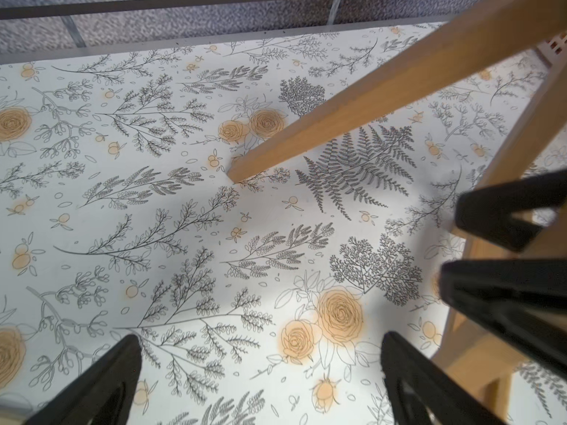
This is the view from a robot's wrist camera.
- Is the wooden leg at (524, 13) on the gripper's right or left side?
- Right, I think.
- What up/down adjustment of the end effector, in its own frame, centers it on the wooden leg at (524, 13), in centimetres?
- The wooden leg at (524, 13) is 10.3 cm up.
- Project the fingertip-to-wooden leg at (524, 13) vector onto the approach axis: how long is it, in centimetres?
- About 3.5 cm.
